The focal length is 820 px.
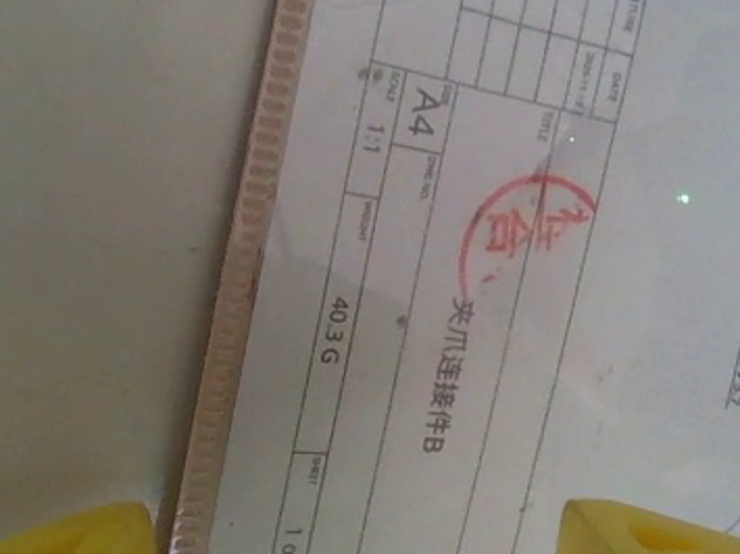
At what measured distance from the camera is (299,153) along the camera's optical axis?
4.07 inches

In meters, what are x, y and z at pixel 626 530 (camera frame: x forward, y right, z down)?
(0.084, 0.025, 0.025)

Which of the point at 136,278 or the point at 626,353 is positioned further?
the point at 626,353

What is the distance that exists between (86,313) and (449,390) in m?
0.053

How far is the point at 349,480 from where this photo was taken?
118mm

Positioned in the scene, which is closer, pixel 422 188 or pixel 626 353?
pixel 422 188

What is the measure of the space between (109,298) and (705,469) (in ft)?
0.348

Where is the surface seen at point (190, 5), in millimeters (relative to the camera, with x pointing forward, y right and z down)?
(94, -21, -32)

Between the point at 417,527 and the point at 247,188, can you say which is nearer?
the point at 247,188

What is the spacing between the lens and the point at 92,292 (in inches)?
3.86

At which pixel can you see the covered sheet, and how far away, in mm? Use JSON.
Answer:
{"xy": [678, 157], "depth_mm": 127}

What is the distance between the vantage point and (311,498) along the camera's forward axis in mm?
117

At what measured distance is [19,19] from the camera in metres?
0.088

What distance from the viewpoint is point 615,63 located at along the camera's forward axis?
4.65 inches

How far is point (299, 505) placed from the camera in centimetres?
11.6

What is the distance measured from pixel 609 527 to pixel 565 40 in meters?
0.066

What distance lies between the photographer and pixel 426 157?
0.363 ft

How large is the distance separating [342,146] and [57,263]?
38 mm
